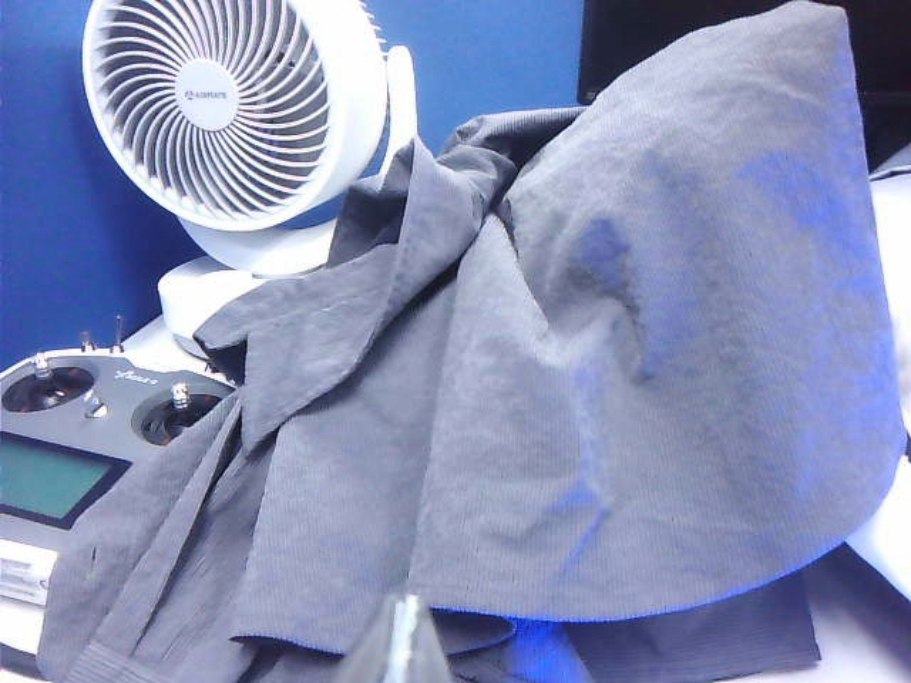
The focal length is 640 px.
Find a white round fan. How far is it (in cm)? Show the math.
Location: (238, 107)
Opposite edges: (134, 180), (413, 81)
Apparent size = √((413 − 134)² + (180 − 81)²) = 296 px
Physical size ≈ 22.2 cm
Distance from the camera = focal length × physical size / apparent size = 640 × 22.2 / 296 = 48.0 cm
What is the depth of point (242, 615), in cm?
22.2
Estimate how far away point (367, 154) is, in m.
0.483
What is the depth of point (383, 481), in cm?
24.5
